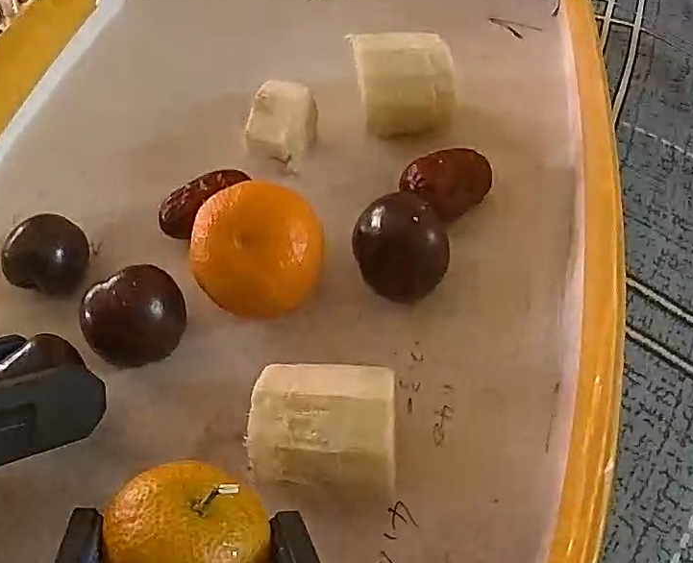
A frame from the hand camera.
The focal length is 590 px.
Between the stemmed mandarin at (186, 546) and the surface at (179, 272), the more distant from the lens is the surface at (179, 272).
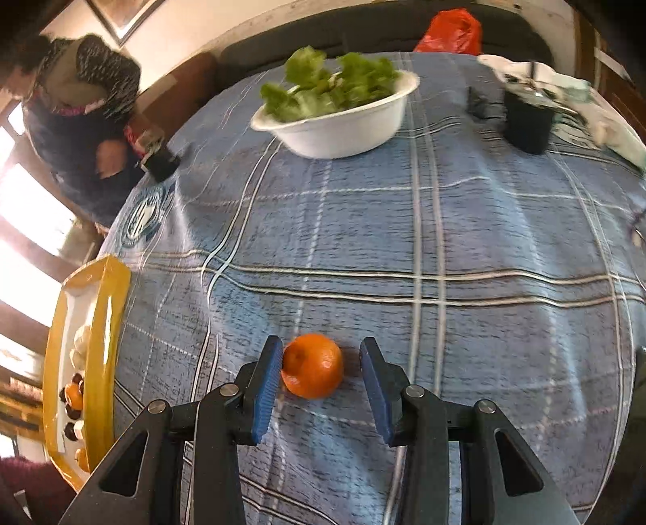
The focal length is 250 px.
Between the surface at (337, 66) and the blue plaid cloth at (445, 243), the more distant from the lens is the surface at (337, 66).
